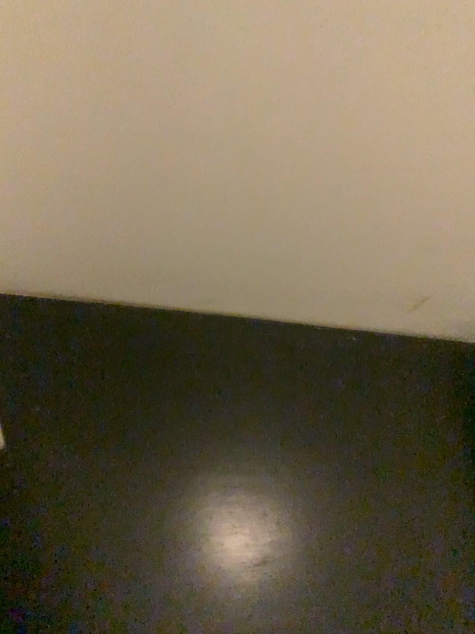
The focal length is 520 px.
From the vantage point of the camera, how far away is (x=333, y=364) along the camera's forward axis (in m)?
1.38

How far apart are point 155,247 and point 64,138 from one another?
316 millimetres

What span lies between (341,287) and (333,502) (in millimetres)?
500

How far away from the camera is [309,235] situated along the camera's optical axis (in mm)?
1096

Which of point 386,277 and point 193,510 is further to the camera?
point 386,277

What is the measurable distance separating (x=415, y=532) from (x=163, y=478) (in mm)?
589

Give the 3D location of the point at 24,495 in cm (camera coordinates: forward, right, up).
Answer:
(103, -42, -37)

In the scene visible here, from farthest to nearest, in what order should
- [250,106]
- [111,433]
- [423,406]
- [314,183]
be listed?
[423,406] → [111,433] → [314,183] → [250,106]

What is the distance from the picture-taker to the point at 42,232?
1.06 meters

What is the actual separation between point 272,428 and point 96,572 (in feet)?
1.58

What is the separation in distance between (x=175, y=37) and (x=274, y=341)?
81 centimetres

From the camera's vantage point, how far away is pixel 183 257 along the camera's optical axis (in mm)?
1153

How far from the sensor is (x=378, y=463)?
4.13 ft

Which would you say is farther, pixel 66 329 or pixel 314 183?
pixel 66 329

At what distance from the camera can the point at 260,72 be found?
0.77m

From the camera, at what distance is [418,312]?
1.38 meters

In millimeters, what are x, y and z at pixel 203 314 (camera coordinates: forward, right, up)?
(1346, -87, -10)

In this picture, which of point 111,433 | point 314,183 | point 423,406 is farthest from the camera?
point 423,406

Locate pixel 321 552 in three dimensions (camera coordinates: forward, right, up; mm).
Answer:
(1116, 182, -516)

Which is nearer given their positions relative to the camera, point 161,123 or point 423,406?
point 161,123

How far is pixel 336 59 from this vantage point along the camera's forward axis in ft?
2.49

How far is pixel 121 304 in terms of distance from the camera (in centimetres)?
130

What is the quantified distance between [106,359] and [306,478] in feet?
1.77
